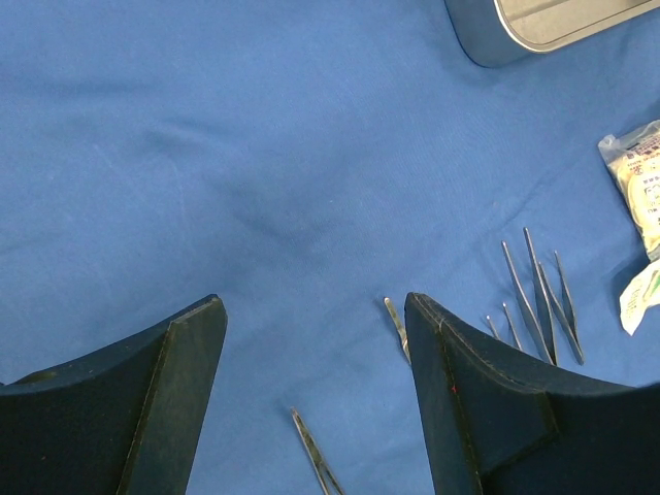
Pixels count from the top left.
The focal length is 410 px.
Operator: is pixel (596, 460) more distant from the lens than pixel (40, 277)
Robot: no
Operator: Please report how much more distance separates the camera from pixel (45, 142) than from pixel (456, 452).
Robot: Compared with pixel (456, 452), pixel (45, 142) is farther from the lens by 103 mm.
Operator: So how far is pixel (40, 277) from pixel (178, 230)?
Robot: The distance of pixel (40, 277) from pixel (178, 230) is about 68 mm.
Operator: Pixel (602, 64) vs pixel (178, 230): how much deeper into the scene is the first?
Robot: The depth offset of pixel (602, 64) relative to pixel (178, 230) is 88 mm.
Operator: How much distance separates the camera from pixel (12, 281)?
Robot: The camera is separated from pixel (12, 281) by 191 mm.
